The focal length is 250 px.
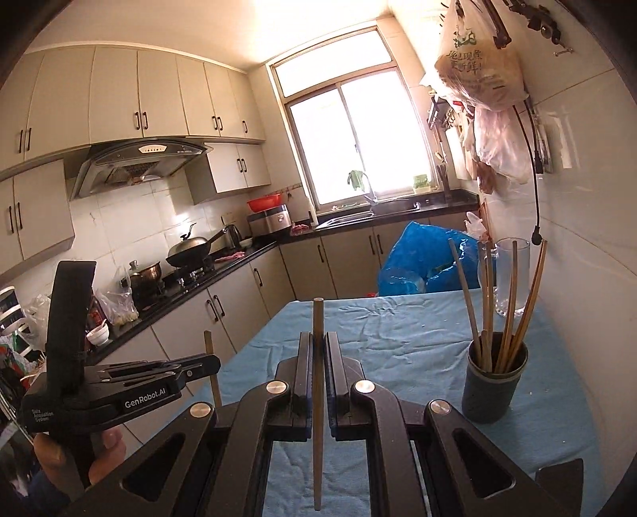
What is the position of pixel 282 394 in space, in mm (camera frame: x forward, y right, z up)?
(72, -10, -39)

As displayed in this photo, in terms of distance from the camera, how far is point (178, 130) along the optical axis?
117.7cm

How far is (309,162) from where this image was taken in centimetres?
212.6

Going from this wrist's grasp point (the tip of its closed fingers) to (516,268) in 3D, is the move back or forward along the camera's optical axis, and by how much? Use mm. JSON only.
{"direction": "forward", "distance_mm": 98}

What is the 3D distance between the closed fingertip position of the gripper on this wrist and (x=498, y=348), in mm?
265

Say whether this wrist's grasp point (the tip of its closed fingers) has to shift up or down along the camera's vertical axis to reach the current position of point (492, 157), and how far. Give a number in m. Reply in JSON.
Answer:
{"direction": "up", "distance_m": 0.368}

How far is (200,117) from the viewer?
4.397 ft

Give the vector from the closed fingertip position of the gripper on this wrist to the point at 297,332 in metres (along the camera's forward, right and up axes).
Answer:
(0.465, -0.042, -0.104)

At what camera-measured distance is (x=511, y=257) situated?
1.136 feet

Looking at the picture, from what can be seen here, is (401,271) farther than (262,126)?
No

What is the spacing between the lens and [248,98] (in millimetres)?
1822

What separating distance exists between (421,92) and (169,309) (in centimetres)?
227.6

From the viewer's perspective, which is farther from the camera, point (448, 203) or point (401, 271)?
point (448, 203)

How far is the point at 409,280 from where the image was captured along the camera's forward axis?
0.809 m

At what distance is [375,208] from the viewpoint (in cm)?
162.5

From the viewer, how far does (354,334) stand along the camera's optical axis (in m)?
0.521

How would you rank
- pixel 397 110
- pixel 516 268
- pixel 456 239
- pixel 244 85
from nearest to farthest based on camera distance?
pixel 516 268 < pixel 456 239 < pixel 397 110 < pixel 244 85

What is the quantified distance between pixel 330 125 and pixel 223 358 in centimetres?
202.8

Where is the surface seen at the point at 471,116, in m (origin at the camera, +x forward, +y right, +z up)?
(0.570, 0.540, 0.547)

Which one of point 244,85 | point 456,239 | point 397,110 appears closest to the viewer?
point 456,239

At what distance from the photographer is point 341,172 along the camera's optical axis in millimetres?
2053

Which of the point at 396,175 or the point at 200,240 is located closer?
the point at 200,240

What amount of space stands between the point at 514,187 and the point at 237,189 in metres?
1.852

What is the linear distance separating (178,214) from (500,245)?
1.905m

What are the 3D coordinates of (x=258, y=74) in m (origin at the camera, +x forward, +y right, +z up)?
(1.786, -0.556, 2.016)

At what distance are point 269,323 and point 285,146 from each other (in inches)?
74.70

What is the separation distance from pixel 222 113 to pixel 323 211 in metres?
1.282
